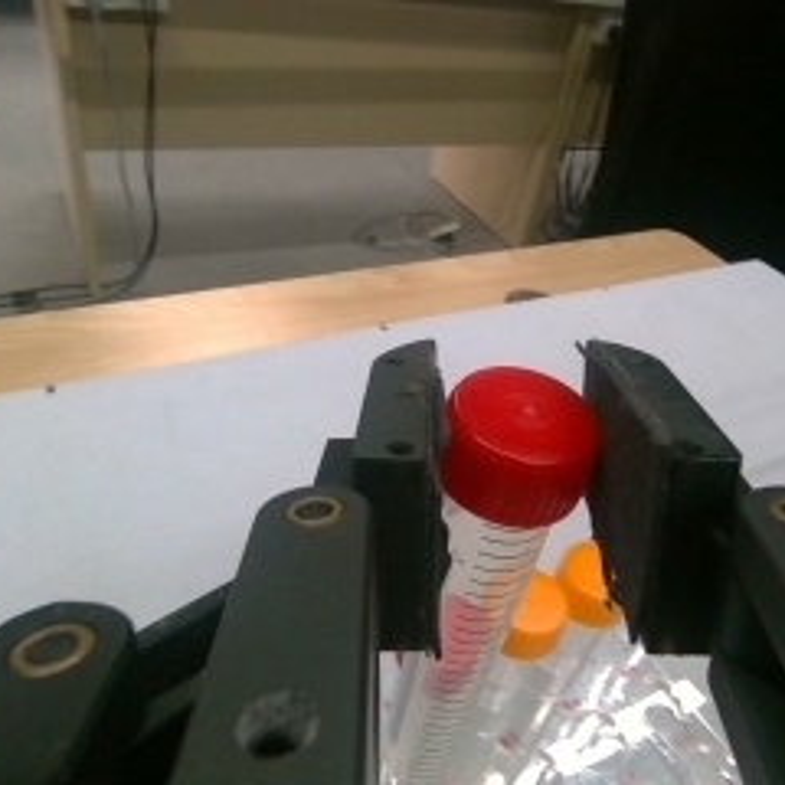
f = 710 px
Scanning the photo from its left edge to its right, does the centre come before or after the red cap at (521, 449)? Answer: before
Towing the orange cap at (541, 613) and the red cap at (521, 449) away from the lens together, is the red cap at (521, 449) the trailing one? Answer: yes
